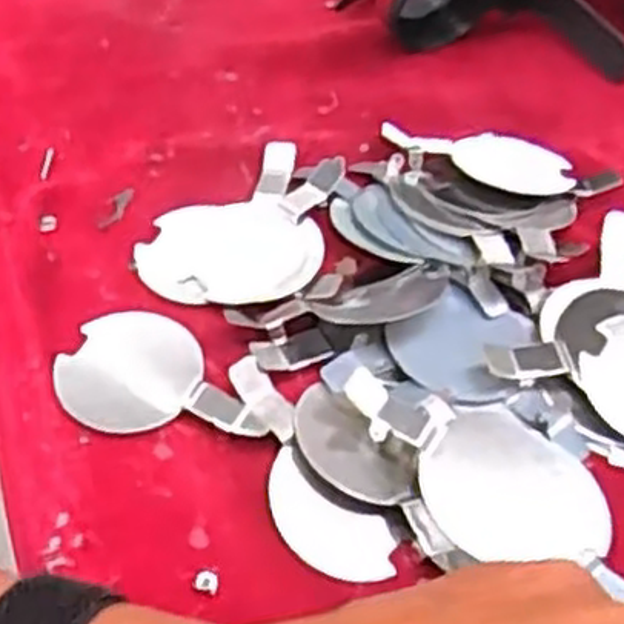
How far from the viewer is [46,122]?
0.449 meters

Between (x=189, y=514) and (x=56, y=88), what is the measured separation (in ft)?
0.730

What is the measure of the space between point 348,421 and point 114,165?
157 mm

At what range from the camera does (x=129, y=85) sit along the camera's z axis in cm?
47.8

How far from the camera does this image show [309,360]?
0.386 meters

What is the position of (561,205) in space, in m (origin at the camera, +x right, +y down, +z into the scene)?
(0.105, -0.046, 0.450)

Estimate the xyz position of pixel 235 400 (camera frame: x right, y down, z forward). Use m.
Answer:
(-0.027, 0.030, 0.367)

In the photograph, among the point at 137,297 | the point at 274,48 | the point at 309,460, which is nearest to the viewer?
the point at 309,460

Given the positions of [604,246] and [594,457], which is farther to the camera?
[604,246]

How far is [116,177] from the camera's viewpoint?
436mm

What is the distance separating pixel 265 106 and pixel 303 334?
138 millimetres

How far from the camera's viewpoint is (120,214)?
0.424m

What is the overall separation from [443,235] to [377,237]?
27mm

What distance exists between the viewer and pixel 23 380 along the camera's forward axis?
0.366m

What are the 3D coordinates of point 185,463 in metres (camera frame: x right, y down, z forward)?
(-0.044, 0.051, 0.357)

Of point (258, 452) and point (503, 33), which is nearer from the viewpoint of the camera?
point (258, 452)

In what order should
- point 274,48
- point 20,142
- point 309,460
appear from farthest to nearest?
point 274,48 → point 20,142 → point 309,460

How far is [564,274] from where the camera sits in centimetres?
41.9

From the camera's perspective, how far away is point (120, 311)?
39.5cm

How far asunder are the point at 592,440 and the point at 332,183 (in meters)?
0.141

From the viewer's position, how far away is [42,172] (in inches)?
17.06

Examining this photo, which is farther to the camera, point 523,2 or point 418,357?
point 523,2

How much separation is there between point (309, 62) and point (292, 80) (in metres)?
0.019
